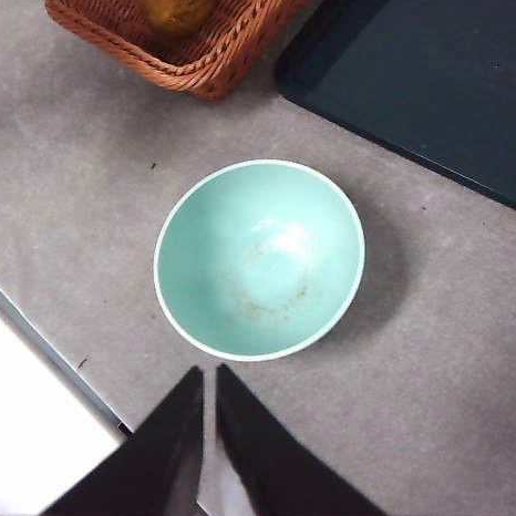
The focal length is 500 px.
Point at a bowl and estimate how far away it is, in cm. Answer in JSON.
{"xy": [259, 258], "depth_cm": 33.1}
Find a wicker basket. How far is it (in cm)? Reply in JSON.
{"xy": [182, 48], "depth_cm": 40.8}
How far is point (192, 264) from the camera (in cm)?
31.7
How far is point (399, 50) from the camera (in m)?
0.35
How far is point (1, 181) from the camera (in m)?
0.43
